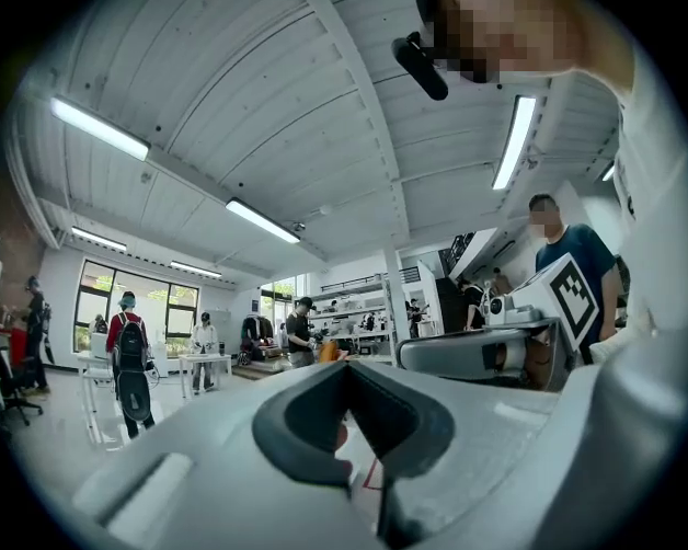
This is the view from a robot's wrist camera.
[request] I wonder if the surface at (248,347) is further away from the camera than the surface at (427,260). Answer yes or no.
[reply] no
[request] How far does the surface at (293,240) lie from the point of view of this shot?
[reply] About 252 cm.
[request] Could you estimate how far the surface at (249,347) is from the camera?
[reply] Maybe 482 cm.
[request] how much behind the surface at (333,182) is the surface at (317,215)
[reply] It's 61 cm farther away.
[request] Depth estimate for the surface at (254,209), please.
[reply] It's roughly 179 cm from the lens.
